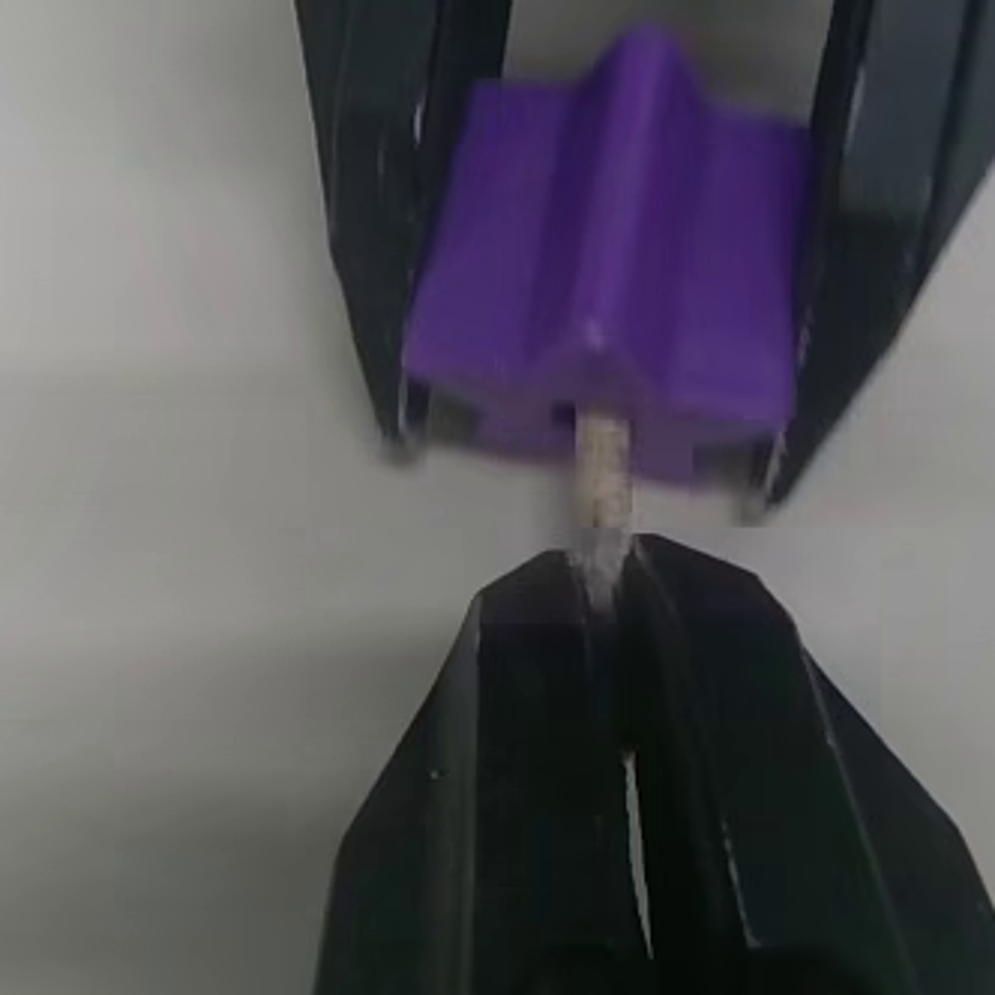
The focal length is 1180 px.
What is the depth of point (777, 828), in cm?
6.1
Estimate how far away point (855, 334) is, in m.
0.095
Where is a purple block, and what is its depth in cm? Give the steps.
Position in the image: (612, 253)
Opposite edges: (593, 405), (659, 34)
Size in pixels = sqrt((659 - 593)^2 + (405 - 34)^2) = 377 px
Physical size ≈ 3.2 cm
Depth = focal length * physical size / size in pixels = 1180 * 3.2 / 377 = 10.0 cm
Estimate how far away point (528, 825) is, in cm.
6.2
